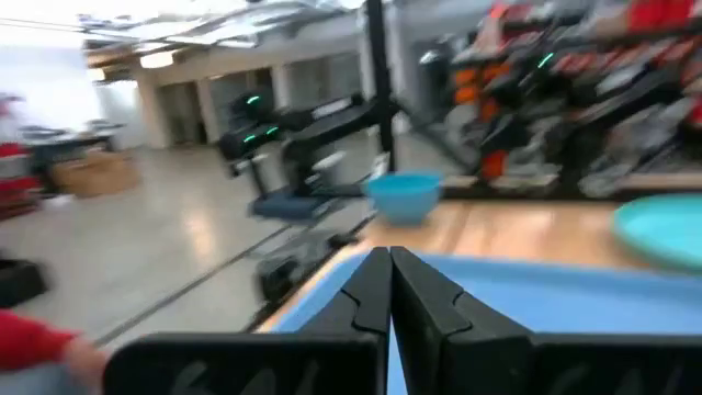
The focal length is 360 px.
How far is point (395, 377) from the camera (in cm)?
32.2
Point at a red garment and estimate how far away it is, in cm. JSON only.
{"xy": [33, 343], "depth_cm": 50.5}
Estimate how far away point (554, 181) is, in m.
0.698
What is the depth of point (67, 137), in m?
4.474
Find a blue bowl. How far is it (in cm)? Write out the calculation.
Location: (403, 193)
Endpoints: (372, 199), (438, 199)
Span in the image = 438 - 372 = 66 px
Actual span: about 11.8 cm
Distance from the camera = focal length * actual span / span in the image = 360 * 11.8 / 66 = 64.4 cm
